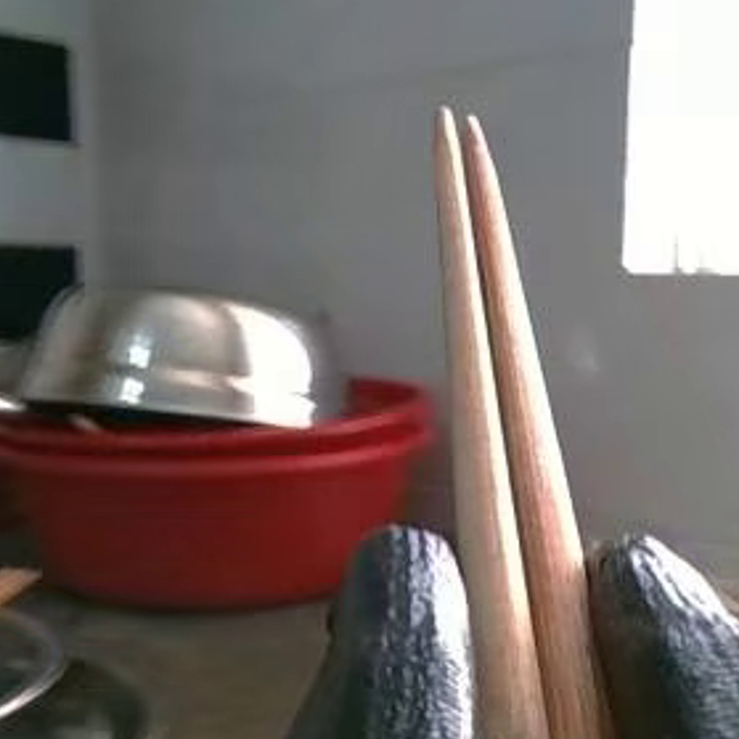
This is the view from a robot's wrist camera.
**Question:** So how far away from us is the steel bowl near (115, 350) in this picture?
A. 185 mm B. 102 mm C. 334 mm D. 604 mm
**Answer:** D

